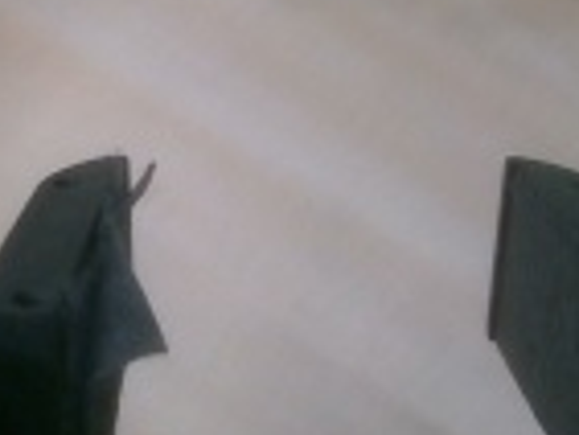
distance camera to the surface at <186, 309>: 6 in
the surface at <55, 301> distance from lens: 3 in
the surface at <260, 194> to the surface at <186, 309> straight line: 1 in
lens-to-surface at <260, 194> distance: 7 in
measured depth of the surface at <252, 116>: 7 in
